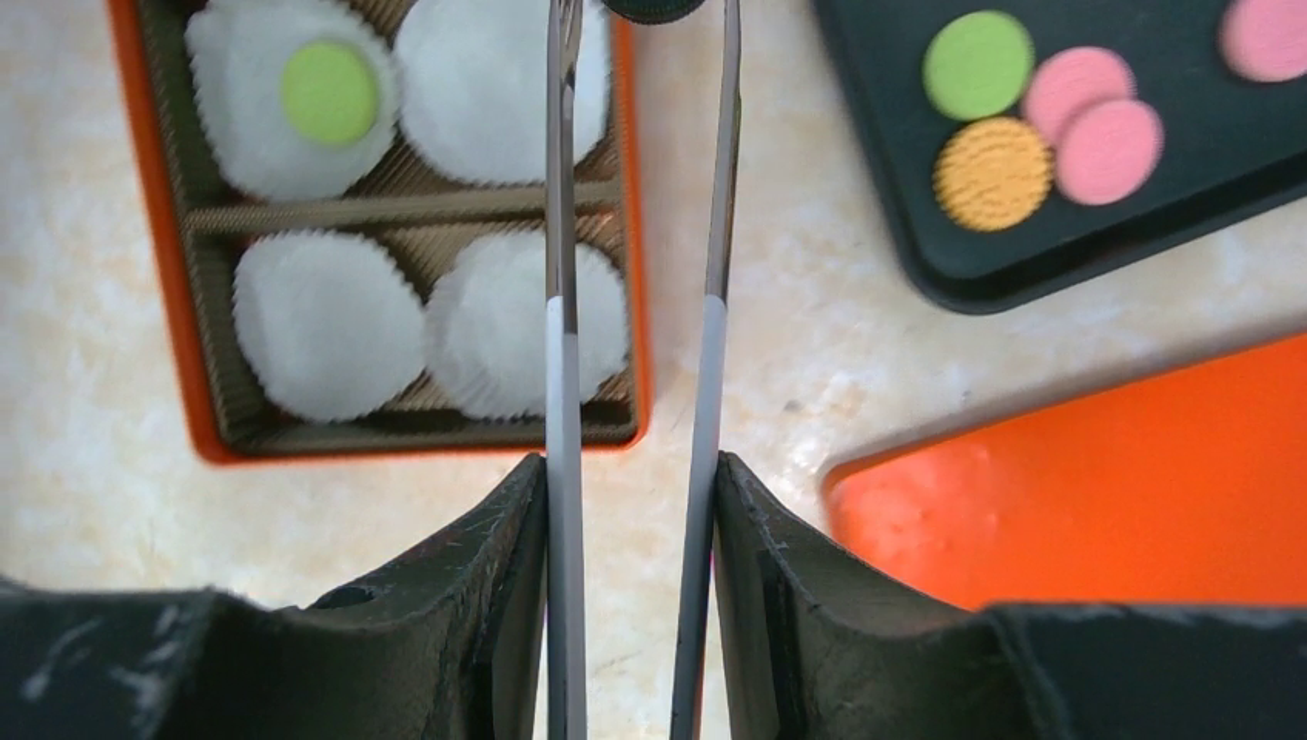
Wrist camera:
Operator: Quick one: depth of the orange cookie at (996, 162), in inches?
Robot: Roughly 11.6 in from the viewpoint.
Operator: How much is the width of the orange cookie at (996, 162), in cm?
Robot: Around 5.2 cm, I'd say.
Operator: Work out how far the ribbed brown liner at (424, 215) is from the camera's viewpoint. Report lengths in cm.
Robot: The ribbed brown liner at (424, 215) sits about 28.3 cm away.
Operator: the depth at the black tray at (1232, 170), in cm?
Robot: Roughly 29.9 cm.
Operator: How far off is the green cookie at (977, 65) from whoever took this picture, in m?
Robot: The green cookie at (977, 65) sits about 0.289 m away.
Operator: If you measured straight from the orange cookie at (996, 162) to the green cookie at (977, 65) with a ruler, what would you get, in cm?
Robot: Estimated: 4.3 cm.
